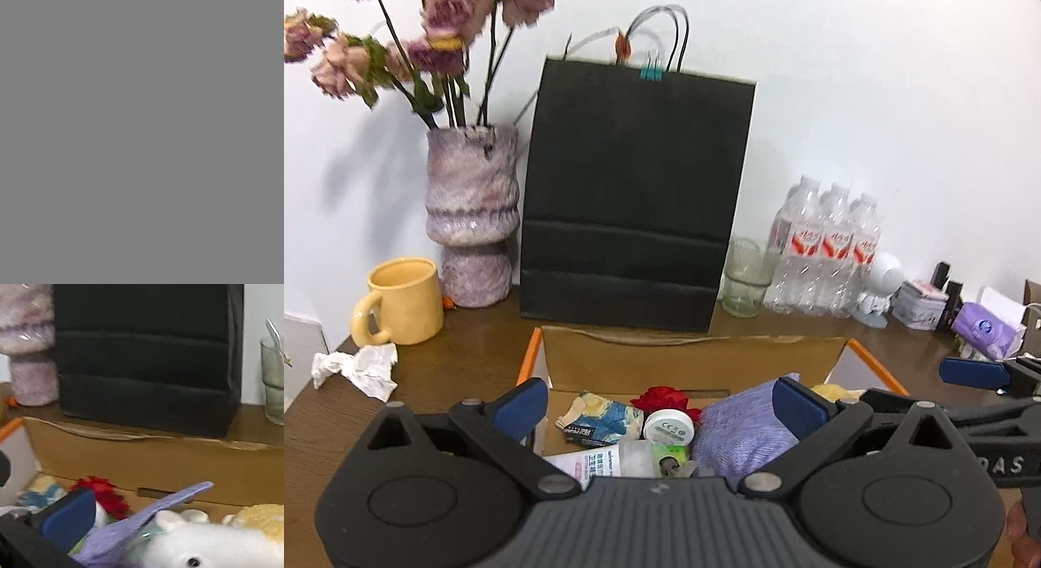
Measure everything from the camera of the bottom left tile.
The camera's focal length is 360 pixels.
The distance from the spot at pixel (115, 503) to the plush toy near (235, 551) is 15.2 cm.
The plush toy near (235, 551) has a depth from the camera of 18.7 cm.
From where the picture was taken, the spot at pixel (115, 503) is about 32.0 cm away.
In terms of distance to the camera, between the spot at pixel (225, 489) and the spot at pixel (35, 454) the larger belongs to the spot at pixel (35, 454).
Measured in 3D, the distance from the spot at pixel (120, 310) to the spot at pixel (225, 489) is 25.9 cm.
